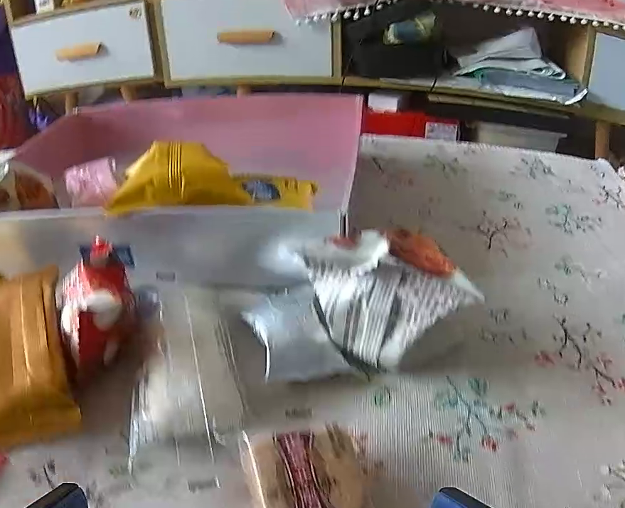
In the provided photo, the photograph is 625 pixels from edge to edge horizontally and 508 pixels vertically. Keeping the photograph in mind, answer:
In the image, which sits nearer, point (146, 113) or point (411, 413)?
point (411, 413)

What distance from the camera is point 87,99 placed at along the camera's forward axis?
1265 millimetres

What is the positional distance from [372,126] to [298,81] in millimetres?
191

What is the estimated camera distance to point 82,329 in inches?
7.77

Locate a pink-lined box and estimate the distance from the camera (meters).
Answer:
(157,245), 0.262 meters

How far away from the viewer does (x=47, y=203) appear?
30.4cm

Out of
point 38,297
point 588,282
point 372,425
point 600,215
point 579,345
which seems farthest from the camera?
point 600,215

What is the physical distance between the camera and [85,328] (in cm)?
19.8

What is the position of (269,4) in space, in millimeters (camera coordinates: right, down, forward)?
(-77, -534, 1032)

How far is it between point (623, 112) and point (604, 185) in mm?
811

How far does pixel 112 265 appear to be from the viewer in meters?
0.240

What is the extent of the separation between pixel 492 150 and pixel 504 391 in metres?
0.289

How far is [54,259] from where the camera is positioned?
0.277 m

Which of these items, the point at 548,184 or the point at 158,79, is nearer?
the point at 548,184

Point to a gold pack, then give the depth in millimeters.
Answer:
(23, 353), 193 millimeters

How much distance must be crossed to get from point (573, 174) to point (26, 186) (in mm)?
425

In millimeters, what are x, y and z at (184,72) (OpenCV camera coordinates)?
(-278, -424, 1137)

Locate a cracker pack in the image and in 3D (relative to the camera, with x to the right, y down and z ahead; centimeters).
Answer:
(304,481), at (-0.2, 7.1, 15.5)

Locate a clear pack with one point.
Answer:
(191, 373)

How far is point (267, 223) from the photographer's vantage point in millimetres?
249

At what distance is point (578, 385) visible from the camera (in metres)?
0.221
